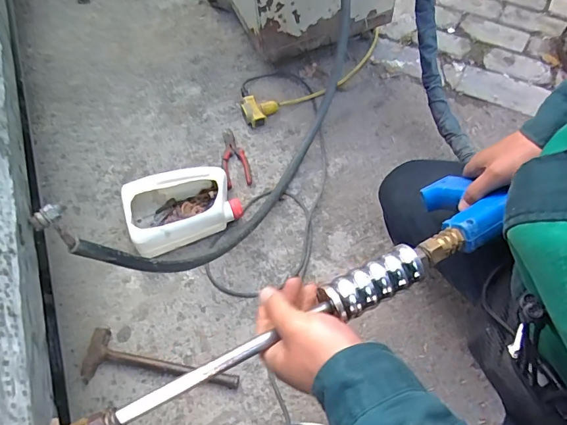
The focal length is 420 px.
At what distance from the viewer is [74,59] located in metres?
1.213

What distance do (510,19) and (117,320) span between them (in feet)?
4.367

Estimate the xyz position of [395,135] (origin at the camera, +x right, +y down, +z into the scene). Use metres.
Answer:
(0.284, -0.195, 1.067)

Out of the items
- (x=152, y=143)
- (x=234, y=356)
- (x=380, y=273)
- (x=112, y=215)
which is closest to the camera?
(x=234, y=356)

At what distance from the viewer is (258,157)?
1029 millimetres

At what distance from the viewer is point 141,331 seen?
825 mm

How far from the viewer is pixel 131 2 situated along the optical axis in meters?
1.375

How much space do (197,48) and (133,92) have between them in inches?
9.18

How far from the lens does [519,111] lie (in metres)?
1.071

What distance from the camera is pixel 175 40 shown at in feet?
4.046

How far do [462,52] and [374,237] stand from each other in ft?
2.140

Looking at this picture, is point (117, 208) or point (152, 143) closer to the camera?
point (117, 208)

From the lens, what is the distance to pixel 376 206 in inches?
37.60

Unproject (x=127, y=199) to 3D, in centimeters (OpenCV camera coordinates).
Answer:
(-32.8, -2.7, 88.6)

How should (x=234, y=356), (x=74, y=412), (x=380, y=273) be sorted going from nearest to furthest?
1. (x=234, y=356)
2. (x=380, y=273)
3. (x=74, y=412)

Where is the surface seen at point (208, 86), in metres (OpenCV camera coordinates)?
(-0.206, -0.345, 1.156)

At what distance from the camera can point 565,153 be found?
0.294 m

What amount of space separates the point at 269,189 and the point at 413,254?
0.595 metres

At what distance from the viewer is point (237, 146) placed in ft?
3.408

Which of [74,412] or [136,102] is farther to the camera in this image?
[136,102]

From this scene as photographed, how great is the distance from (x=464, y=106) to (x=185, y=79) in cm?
75.5

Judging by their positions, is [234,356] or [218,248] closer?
[234,356]

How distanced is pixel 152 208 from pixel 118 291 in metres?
0.200
